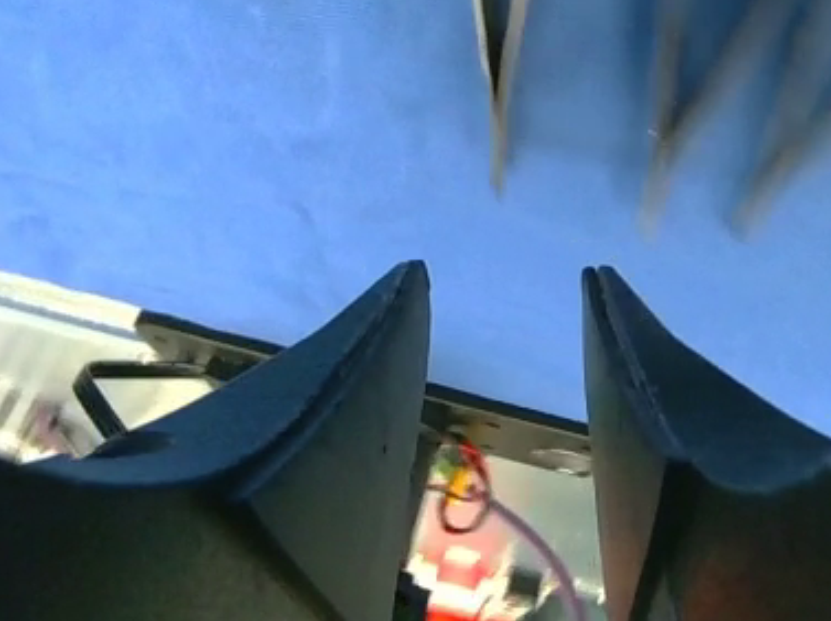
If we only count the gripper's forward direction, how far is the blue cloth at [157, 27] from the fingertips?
approx. 5.0 cm

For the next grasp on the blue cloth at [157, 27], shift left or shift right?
left

